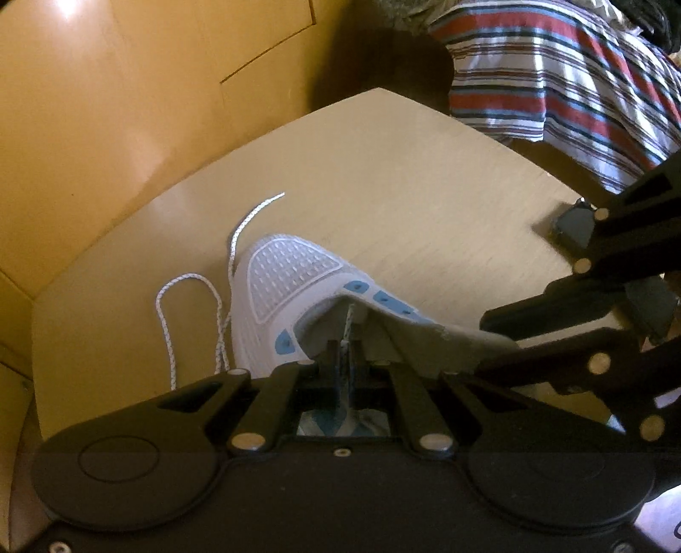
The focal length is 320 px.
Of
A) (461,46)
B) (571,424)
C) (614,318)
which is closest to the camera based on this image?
(571,424)

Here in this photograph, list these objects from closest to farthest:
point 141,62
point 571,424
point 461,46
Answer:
1. point 571,424
2. point 141,62
3. point 461,46

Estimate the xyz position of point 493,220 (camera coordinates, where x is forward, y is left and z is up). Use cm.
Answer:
(27.3, -14.2, 5.5)

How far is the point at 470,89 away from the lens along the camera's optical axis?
1.588 feet

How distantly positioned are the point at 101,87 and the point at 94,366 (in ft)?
1.076

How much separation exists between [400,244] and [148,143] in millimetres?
377

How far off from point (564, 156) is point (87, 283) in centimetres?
85.1

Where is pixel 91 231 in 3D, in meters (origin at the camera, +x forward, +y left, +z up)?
(0.331, 0.334, 0.064)

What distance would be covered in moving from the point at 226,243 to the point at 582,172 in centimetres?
70.8

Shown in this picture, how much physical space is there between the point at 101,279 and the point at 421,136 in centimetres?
41.5

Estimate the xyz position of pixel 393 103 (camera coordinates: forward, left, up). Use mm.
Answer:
(423, -78, 261)

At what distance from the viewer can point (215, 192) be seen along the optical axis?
1.114ft

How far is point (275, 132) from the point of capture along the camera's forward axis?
40.1 cm

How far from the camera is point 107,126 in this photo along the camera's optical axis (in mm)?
294

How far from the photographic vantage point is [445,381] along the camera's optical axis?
0.087 metres

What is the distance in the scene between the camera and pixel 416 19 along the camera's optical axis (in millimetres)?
771

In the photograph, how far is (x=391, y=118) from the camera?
39.3 cm

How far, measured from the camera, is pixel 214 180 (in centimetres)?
35.3

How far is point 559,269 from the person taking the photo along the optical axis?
0.235 m

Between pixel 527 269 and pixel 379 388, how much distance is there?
210 millimetres

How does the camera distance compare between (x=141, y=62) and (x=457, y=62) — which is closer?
(x=141, y=62)

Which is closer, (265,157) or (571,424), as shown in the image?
(571,424)

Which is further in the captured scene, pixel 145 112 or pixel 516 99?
pixel 516 99
